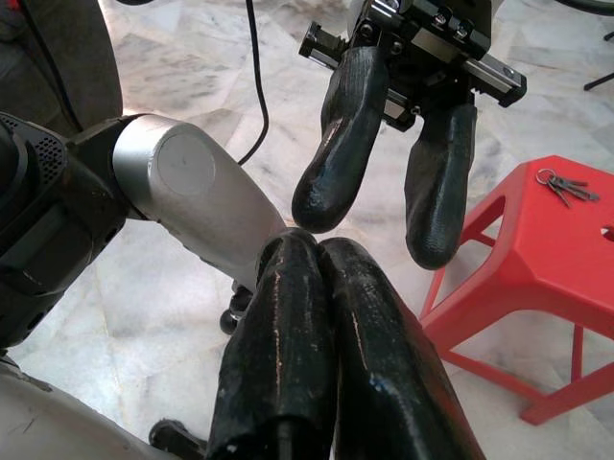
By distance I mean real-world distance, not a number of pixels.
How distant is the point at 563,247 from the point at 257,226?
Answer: 43.4cm.
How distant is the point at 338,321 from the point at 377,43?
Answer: 12.5cm.
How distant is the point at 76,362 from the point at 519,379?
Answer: 98.5cm.
